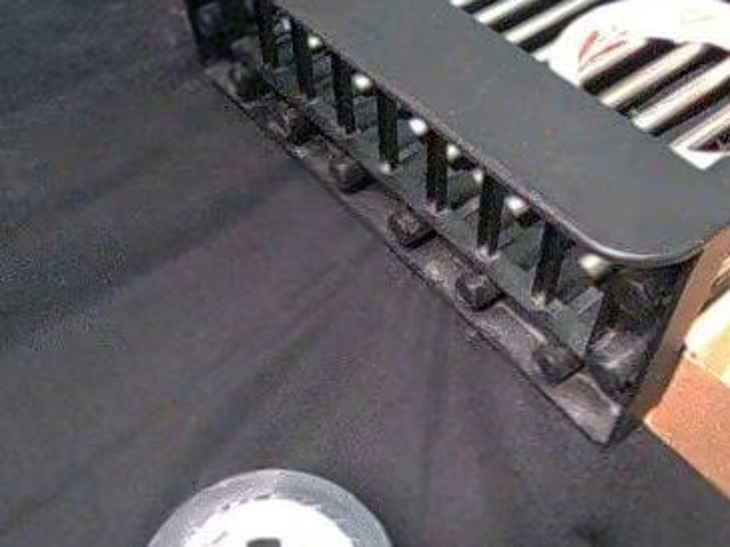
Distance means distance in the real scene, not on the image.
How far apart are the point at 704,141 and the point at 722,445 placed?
0.12 m

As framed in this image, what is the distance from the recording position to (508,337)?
0.726 ft

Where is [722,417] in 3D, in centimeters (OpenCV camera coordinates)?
(8.3, 3.4, 17.9)

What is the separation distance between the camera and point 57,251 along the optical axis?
26.4 cm

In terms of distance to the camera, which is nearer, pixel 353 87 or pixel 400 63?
pixel 400 63

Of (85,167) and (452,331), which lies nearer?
(452,331)

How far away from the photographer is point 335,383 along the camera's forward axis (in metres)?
0.22

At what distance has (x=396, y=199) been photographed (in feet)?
0.85

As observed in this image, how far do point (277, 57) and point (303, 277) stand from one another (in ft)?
0.27

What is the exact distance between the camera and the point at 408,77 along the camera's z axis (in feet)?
0.55

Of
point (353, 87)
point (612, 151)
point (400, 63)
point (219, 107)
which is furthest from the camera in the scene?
point (219, 107)

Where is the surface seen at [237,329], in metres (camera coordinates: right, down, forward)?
(-0.038, 0.017, 0.237)

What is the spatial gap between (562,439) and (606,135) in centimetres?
8.9

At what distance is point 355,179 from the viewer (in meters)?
0.26

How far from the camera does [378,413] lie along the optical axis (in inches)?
8.47

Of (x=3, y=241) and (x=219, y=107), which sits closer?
(x=3, y=241)

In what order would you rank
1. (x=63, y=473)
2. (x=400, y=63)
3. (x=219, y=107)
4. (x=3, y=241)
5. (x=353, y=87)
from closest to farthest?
(x=400, y=63) < (x=63, y=473) < (x=353, y=87) < (x=3, y=241) < (x=219, y=107)

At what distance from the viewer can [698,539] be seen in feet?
0.61

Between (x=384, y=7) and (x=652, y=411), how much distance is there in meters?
0.12

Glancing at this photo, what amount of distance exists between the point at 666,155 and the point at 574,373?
8.1 cm

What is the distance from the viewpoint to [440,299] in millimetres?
238

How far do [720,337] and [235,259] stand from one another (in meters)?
0.15

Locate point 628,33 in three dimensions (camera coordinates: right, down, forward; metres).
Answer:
(0.097, -0.088, 0.294)
